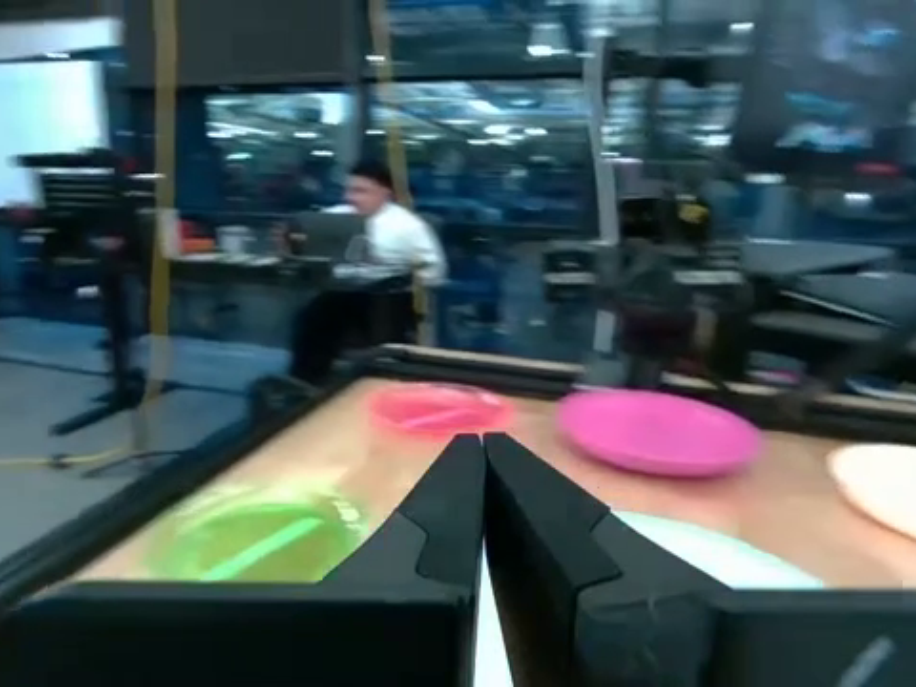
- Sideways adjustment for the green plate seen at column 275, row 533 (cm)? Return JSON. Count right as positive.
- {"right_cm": -11.4}
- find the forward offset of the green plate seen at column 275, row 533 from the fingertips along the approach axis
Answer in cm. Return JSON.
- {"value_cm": 27.3}
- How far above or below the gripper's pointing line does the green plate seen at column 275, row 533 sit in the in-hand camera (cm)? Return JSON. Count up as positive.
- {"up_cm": -21.9}
